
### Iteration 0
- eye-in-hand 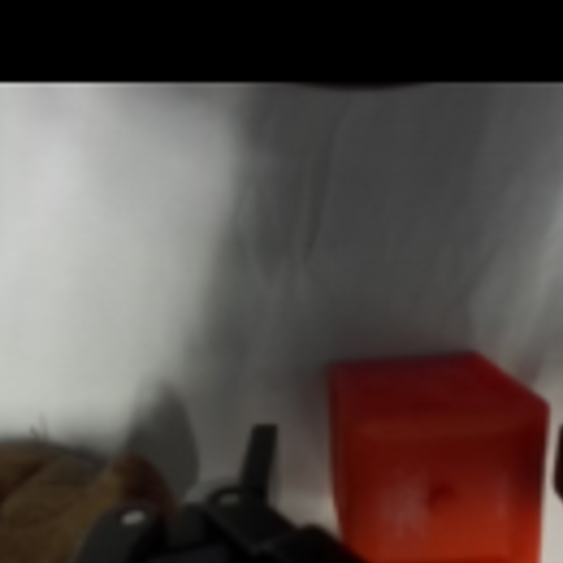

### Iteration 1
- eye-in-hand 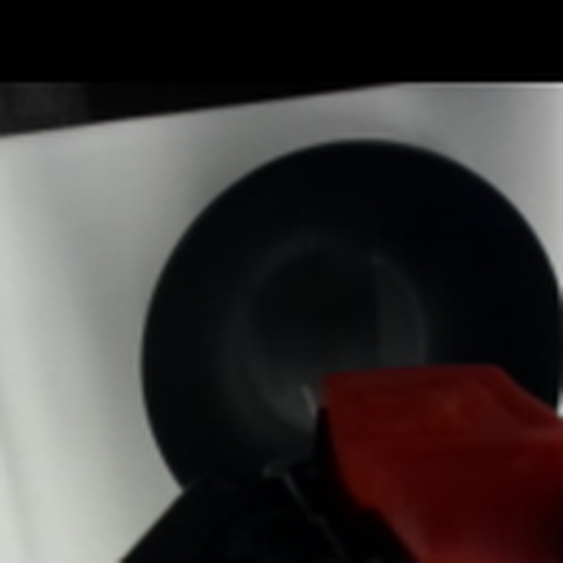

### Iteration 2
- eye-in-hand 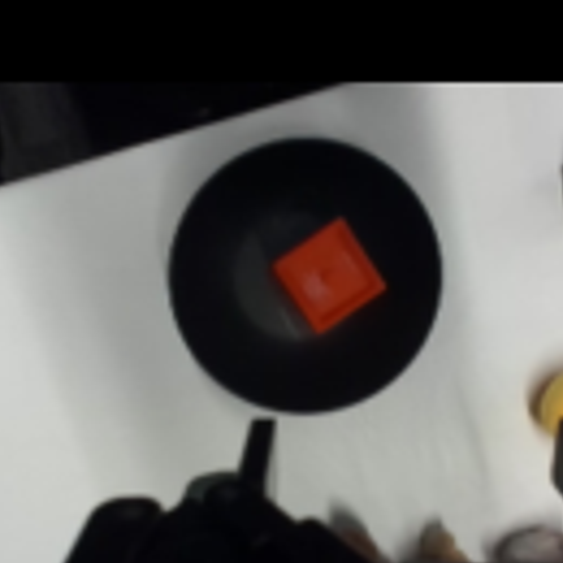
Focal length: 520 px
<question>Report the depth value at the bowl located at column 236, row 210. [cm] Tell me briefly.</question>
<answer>Maybe 38.1cm.</answer>
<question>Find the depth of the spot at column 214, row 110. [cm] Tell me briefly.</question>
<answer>It's roughly 119.8cm from the lens.</answer>
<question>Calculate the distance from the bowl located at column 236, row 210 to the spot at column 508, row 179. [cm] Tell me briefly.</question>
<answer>approx 21.0cm</answer>
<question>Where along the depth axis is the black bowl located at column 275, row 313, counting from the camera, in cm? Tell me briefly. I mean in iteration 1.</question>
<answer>About 26.5cm.</answer>
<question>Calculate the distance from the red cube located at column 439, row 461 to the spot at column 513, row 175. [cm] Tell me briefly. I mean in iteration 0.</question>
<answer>Best guess: 9.9cm.</answer>
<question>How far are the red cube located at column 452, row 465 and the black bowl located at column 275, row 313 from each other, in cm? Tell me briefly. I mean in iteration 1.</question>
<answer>Roughly 17.1cm.</answer>
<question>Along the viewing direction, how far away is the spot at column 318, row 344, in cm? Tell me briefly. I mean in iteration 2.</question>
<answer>Maybe 40.1cm.</answer>
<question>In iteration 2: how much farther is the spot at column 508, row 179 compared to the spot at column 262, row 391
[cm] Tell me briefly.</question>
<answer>by 5.6cm</answer>
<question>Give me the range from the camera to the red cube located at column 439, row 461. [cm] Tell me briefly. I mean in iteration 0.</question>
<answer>Maybe 13.3cm.</answer>
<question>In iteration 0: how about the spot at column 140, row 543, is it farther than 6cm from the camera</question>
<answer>Yes.</answer>
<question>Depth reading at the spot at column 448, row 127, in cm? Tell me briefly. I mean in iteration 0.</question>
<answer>It's 17.4cm away.</answer>
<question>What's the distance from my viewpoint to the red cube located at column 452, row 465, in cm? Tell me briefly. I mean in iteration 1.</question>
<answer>I'd estimate 9.9cm.</answer>
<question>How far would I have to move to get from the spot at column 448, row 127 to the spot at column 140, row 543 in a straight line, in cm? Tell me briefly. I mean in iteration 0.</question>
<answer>~15.0cm</answer>
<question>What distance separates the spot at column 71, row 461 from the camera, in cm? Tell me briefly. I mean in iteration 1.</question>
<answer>I'd estimate 26.4cm.</answer>
